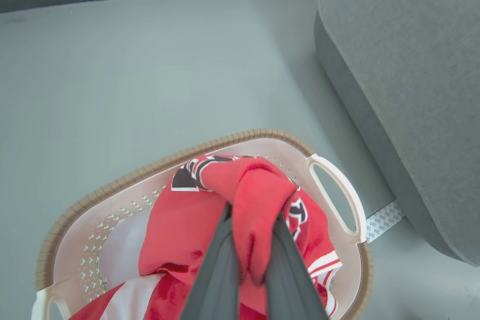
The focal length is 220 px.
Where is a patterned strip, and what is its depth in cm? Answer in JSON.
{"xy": [384, 220], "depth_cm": 45.1}
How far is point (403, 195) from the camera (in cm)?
37.2
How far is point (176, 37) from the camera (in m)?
0.446
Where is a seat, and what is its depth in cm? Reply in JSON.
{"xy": [429, 111], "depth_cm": 28.8}
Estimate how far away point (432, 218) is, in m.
0.337
